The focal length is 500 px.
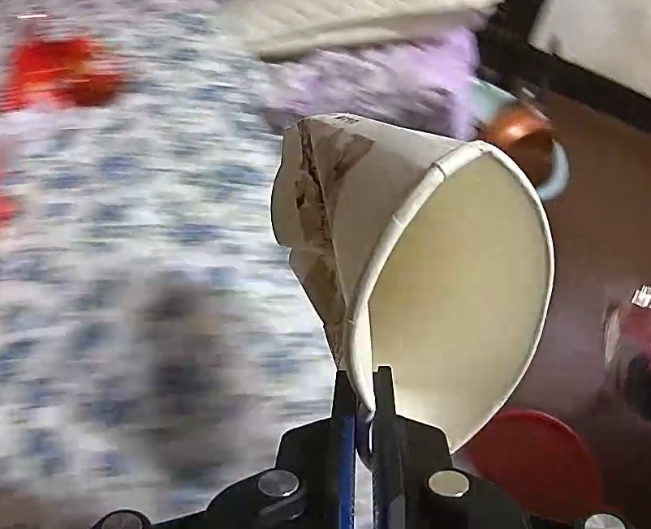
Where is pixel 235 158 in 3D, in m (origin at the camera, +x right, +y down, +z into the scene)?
(-0.057, -0.066, 0.306)

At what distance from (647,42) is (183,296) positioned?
1577mm

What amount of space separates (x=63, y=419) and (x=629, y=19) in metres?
1.62

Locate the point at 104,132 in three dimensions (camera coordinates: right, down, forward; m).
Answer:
(-0.153, -0.089, 0.312)

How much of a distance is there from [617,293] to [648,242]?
24.4cm

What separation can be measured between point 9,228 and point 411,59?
441mm

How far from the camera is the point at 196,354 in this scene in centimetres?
22.5

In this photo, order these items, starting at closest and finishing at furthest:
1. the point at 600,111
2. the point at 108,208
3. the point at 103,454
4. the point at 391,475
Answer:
the point at 391,475, the point at 103,454, the point at 108,208, the point at 600,111

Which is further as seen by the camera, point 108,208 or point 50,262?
point 108,208

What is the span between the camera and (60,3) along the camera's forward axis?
2.787 feet

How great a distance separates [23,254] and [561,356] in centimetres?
86.9

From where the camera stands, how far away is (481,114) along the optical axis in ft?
3.08

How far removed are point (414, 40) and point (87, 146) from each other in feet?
1.37

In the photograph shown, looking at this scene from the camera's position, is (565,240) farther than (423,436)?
Yes

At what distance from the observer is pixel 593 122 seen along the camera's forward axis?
137.0 cm

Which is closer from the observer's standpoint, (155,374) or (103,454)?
(103,454)

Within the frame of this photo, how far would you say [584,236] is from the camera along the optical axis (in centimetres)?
104.6

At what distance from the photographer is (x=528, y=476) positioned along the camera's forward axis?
0.62 metres

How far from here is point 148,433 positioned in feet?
0.65

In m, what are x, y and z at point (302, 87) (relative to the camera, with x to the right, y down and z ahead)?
(-0.028, -0.201, 0.545)

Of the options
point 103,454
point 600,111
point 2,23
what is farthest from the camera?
point 600,111

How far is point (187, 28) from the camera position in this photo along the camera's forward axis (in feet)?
1.34

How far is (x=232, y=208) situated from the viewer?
0.920 ft
